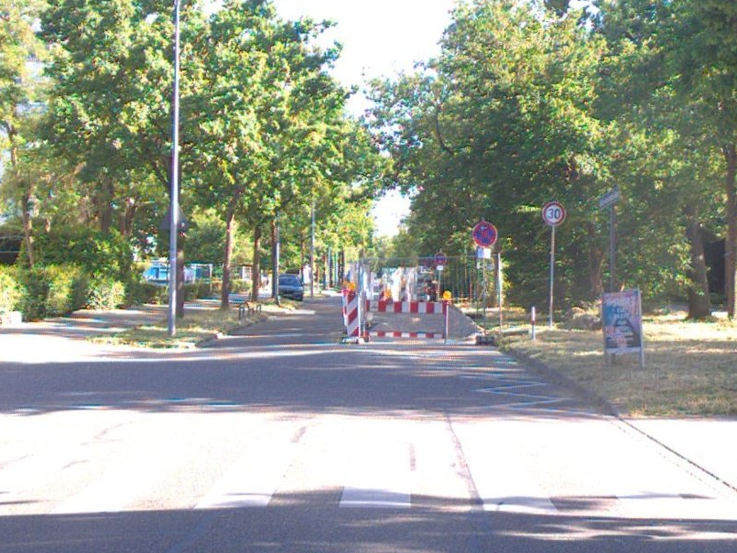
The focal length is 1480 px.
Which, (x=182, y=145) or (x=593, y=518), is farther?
(x=182, y=145)

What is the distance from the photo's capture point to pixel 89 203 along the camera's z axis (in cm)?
6229

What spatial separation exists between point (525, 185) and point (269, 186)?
15.5 m

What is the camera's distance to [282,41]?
47100 mm

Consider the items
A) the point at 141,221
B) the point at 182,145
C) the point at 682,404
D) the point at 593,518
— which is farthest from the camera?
the point at 141,221

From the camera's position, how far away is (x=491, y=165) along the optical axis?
4390cm

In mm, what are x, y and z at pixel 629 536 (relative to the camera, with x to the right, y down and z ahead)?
(1566, 1488, 8812)

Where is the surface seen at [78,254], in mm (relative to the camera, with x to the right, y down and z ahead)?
(-11494, -865, 59227)

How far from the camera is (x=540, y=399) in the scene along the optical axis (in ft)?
62.8

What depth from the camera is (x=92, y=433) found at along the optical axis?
15.3 metres

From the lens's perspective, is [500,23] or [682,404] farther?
[500,23]

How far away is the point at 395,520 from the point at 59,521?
2184mm

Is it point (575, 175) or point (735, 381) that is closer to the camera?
point (735, 381)

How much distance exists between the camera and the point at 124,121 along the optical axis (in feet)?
136

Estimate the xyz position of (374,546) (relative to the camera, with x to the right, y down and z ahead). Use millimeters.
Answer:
(38, 1461, 8417)

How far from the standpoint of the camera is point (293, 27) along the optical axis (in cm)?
4640

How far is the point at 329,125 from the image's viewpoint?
5811cm

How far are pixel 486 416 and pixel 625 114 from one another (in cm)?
2474

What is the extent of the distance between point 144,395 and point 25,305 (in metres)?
26.3

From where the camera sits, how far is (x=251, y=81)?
139 feet

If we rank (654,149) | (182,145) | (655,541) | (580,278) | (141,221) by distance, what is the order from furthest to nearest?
(141,221) > (580,278) > (182,145) > (654,149) > (655,541)

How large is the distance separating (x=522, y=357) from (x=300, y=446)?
51.6ft

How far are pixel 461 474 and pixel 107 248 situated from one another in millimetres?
50695
